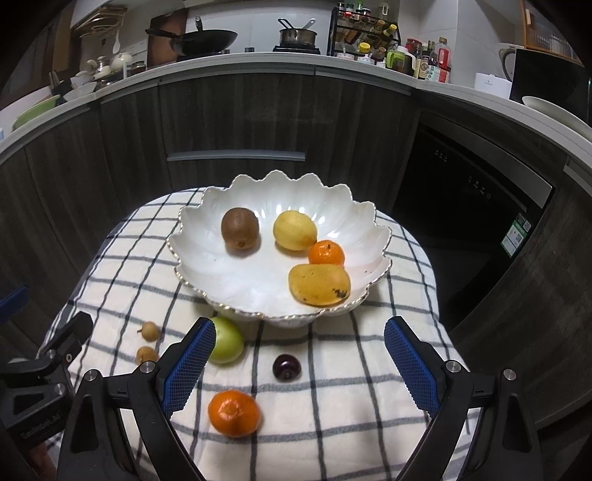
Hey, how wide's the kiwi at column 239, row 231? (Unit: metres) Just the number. 0.052
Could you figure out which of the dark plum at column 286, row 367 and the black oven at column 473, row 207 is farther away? black oven
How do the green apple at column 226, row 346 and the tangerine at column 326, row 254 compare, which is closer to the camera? green apple
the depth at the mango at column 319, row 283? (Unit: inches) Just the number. 9.6
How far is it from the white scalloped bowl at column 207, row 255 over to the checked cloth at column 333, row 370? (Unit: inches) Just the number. 8.6
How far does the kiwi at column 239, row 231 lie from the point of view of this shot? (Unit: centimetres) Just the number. 29.4
